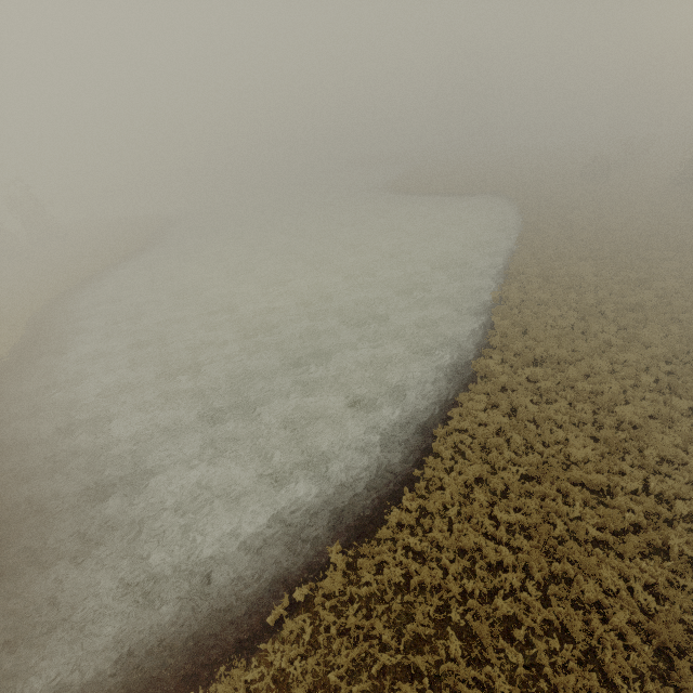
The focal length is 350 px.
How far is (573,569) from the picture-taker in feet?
31.4

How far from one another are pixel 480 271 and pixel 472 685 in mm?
23980

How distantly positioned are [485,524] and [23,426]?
21.4 meters

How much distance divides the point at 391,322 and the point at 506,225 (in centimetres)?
2031

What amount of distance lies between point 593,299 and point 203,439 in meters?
22.7

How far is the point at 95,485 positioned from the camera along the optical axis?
1391 cm

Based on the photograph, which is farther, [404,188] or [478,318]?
[404,188]

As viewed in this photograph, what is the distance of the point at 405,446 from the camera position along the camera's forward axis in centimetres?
1381

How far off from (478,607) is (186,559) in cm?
893

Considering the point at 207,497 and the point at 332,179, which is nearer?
the point at 207,497

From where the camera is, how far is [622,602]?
28.8 feet

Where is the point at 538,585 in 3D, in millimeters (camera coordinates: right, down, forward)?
(5265, 6541, 9492)

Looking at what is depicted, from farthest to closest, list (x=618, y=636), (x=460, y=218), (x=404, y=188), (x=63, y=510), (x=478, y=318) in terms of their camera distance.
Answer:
(x=404, y=188), (x=460, y=218), (x=478, y=318), (x=63, y=510), (x=618, y=636)

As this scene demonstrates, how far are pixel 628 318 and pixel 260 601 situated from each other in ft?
68.6

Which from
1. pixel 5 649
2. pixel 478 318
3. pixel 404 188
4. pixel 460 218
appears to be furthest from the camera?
pixel 404 188

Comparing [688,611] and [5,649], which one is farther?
[5,649]

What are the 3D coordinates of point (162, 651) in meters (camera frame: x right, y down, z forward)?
(-4.90, 8.14, 9.25)

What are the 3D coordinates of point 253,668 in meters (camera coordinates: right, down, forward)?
(-2.26, 7.87, 8.46)
